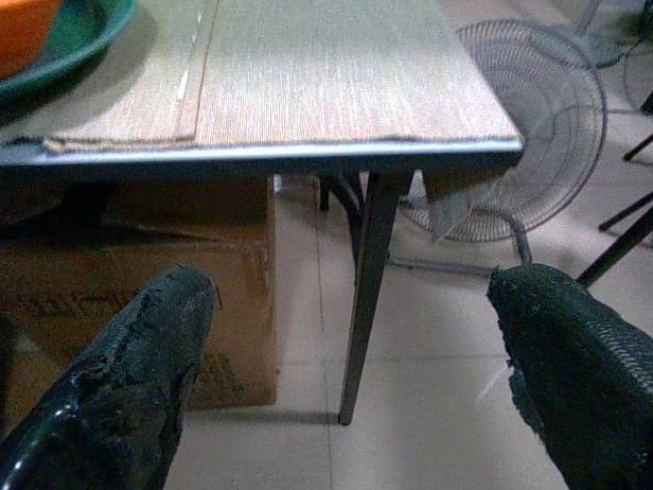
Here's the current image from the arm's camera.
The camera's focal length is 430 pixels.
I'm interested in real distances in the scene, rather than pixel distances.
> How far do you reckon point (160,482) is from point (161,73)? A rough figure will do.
288 mm
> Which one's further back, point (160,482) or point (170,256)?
Point (170,256)
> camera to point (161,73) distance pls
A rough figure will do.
296 mm
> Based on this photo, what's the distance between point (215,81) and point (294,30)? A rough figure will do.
98 mm
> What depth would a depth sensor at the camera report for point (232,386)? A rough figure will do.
741 mm
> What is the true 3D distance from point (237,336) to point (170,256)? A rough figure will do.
191 mm
